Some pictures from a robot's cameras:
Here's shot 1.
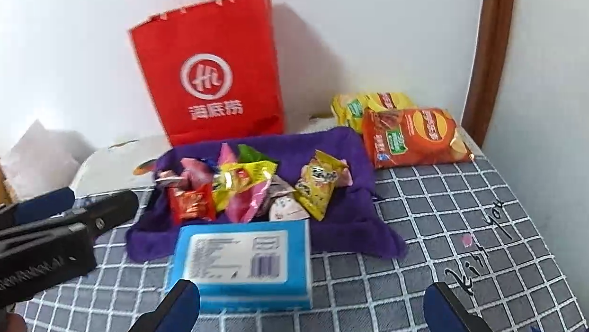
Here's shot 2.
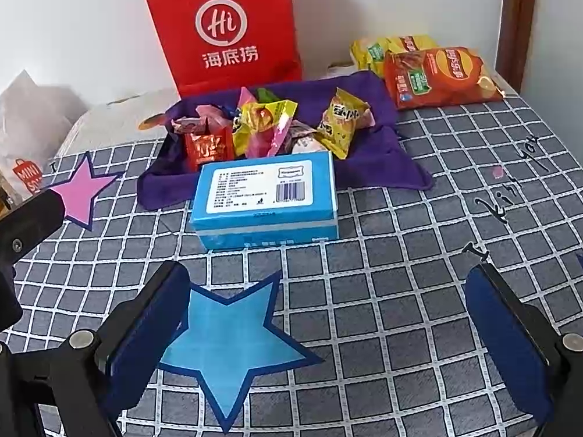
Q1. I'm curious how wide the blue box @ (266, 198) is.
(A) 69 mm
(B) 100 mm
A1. (B) 100 mm

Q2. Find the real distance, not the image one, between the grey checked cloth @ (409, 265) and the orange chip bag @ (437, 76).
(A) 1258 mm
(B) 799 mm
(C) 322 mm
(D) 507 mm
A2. (C) 322 mm

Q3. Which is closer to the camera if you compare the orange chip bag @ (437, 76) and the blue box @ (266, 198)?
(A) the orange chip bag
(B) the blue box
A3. (B) the blue box

